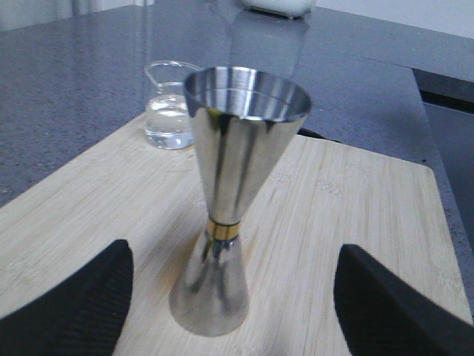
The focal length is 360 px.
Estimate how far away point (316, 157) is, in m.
0.331
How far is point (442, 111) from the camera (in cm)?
75.6
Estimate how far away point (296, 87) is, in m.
0.136
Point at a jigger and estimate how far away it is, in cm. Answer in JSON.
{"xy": [229, 118], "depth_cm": 11.2}
